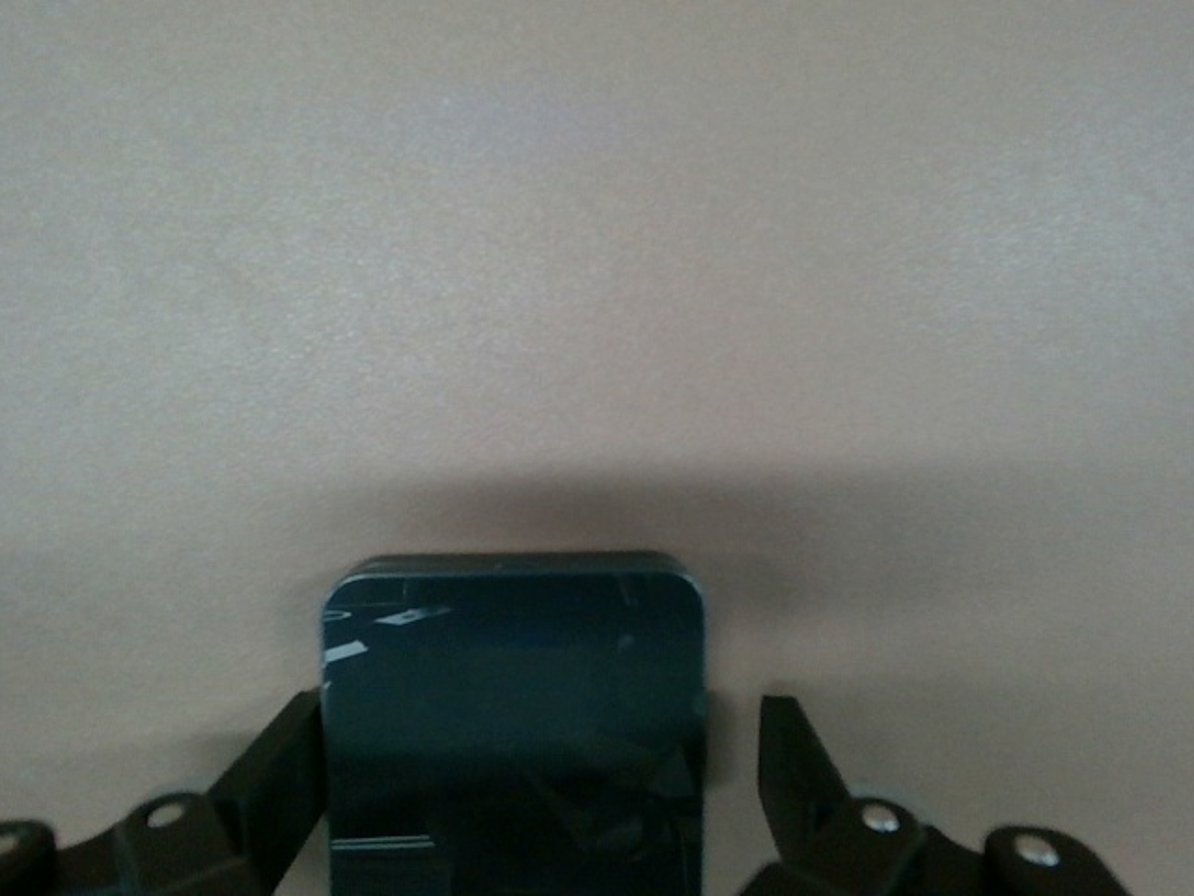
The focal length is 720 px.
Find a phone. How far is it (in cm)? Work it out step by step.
Position in the image: (515, 695)
Edge pixels: (325, 724), (704, 724)
Span in the image = 704 − 325 = 379 px
Real span ≈ 7.0 cm
Distance from the camera = focal length × real span / span in the image = 720 × 7.0 / 379 = 13.3 cm
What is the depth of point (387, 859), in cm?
13.3
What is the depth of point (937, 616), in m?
0.159
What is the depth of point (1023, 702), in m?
0.162
